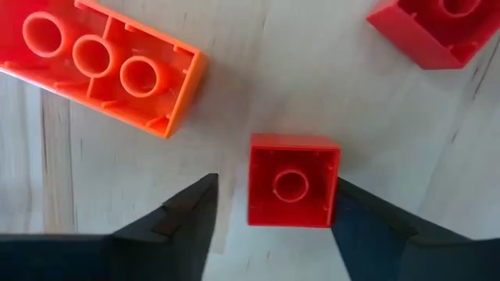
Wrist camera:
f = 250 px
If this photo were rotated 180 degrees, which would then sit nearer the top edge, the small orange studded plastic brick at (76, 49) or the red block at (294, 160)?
The red block.
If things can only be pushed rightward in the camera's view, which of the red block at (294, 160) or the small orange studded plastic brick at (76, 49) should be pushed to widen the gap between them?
The red block.
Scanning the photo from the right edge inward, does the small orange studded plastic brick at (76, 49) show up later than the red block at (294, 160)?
Yes.
